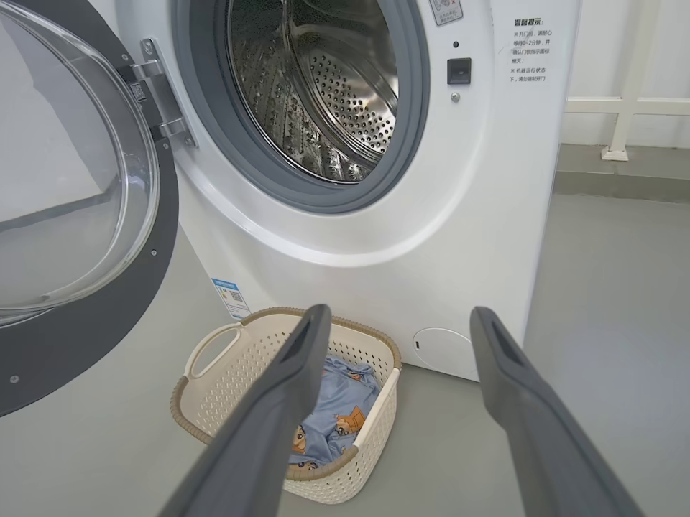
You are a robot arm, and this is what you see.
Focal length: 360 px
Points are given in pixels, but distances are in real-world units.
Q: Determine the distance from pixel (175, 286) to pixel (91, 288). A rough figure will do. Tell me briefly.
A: Somewhere around 574 mm.
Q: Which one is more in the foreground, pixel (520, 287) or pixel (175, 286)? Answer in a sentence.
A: Pixel (520, 287) is closer.
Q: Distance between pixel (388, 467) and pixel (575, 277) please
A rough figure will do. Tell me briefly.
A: Best guess: 538 mm.
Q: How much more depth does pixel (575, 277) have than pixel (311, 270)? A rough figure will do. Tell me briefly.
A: Estimated 147 mm.
